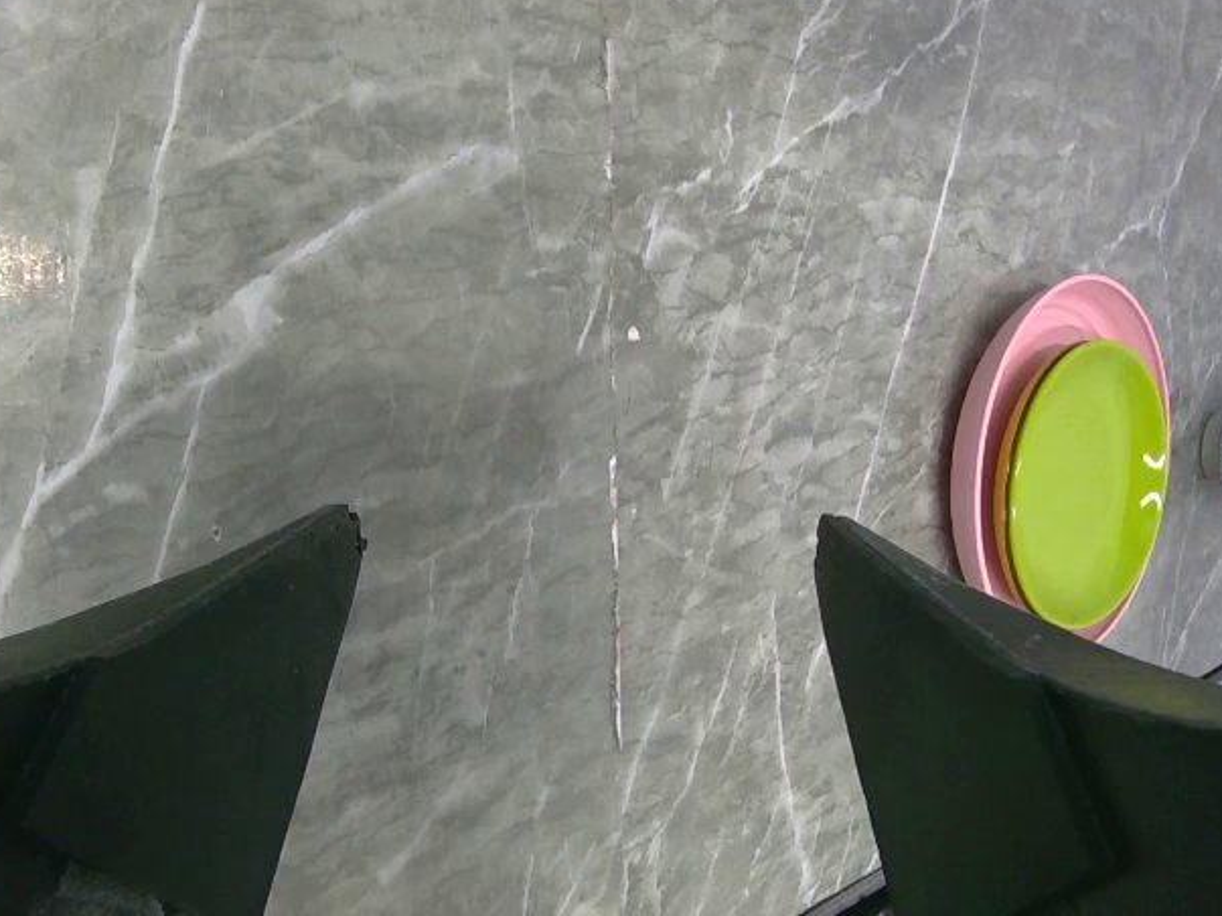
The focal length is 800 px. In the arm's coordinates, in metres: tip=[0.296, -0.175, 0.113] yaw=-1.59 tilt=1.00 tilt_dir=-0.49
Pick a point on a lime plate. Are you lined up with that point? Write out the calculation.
Lime plate: at (1091, 450)
Spot straight below the gripper: (398, 485)
Error right in the image ≈ 0.375 m
Error up in the image ≈ 0.005 m
Image right, in the arm's axes = (cos(yaw), sin(yaw)) = (cos(-1.59), sin(-1.59)) = (-0.019, -1.000)
Image up, in the arm's axes = (-sin(yaw), cos(yaw)) = (1.000, -0.019)
Move = error right × image right + error up × image up = 0.375 × (-0.019, -1.000) + 0.005 × (1.000, -0.019) = (-0.002, -0.375) m
Target = tip + move = (0.296, -0.175) + (-0.002, -0.375) = (0.294, -0.550) m
Distance to move = √((-0.002)² + (-0.375)²) = 0.375 m
Lined up (within 0.02 m)? 0.375 ≥ 0.02, so no
